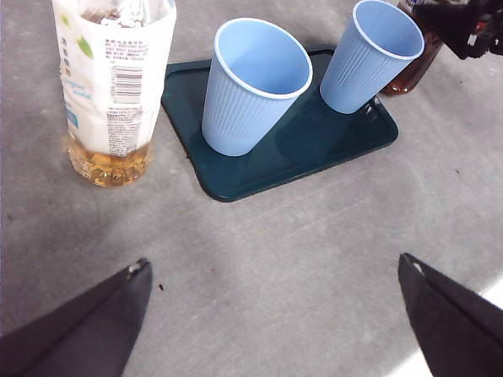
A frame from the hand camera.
Would you say the bottle at (115, 18) is left or right of the gripper? Reply in plain English.
Confirmed: left.
What's the distance between the gripper's fingertips and the tray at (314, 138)? Roughly is fine. Reply in plain English.
About 32 cm straight-line.
How much more must the gripper move forward for its fingers to be level with the bottle at (115, 18)? Roughly is fine. Reply in plain English.
10 cm.
Looking through the gripper camera, what's the vertical distance between the gripper's aim line and the bottle at (115, 18)? Roughly is fine. Reply in plain English.
Moving 8 cm up aligns it.
